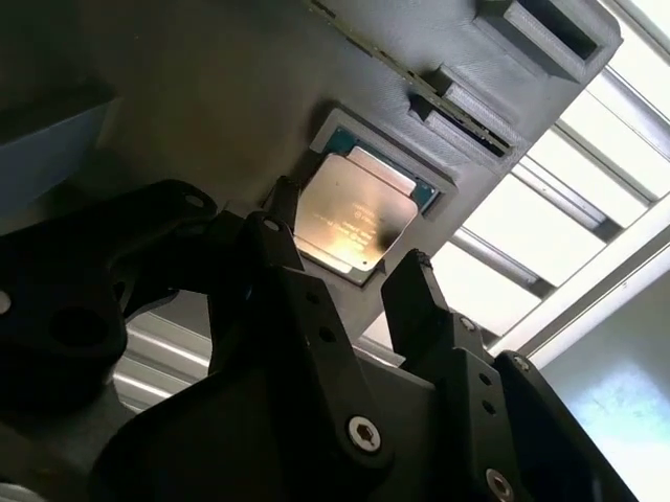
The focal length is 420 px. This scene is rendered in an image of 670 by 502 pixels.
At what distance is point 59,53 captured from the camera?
0.14 m

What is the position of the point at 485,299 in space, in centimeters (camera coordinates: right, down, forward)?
(7.7, 2.5, 21.1)

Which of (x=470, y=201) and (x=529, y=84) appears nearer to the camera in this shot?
(x=529, y=84)

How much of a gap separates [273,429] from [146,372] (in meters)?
0.20

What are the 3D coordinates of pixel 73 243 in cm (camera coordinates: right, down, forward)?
(-4.8, -0.1, 7.5)

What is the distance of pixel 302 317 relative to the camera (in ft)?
0.26

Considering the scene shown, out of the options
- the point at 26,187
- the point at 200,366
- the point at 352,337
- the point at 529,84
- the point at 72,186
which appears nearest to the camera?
the point at 26,187

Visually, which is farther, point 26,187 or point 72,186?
point 72,186

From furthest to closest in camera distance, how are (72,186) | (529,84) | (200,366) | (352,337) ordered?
1. (200,366)
2. (352,337)
3. (72,186)
4. (529,84)

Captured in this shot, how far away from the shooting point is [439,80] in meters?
0.14

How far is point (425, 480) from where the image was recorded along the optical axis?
0.07m

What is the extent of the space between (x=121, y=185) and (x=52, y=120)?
5.0cm

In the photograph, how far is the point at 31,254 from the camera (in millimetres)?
68

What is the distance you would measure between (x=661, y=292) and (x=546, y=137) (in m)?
0.12

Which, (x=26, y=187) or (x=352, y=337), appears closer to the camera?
(x=26, y=187)

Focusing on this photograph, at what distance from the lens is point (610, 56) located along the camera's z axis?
12.6 cm

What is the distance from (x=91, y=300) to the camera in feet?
0.22

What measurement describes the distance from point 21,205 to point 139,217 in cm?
6.3

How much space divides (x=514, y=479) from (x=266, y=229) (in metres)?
0.08

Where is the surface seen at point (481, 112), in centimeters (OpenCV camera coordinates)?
(4.7, -4.4, 13.2)

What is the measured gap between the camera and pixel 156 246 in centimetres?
9.2

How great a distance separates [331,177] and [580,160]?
107mm

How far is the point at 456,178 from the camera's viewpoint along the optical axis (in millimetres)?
168
